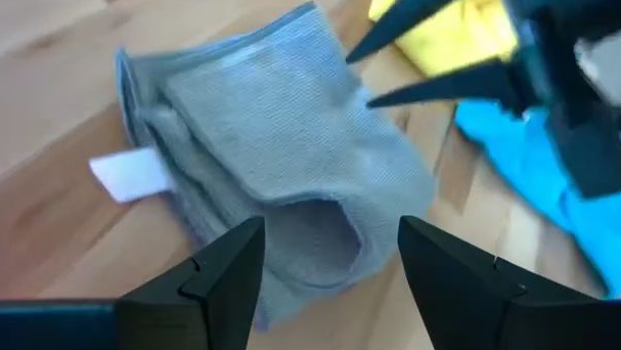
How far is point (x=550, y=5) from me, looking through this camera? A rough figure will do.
14 centimeters
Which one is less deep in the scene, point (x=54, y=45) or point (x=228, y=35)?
point (x=54, y=45)
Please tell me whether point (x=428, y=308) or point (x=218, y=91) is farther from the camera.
point (x=218, y=91)
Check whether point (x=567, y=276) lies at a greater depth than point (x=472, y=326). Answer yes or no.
yes
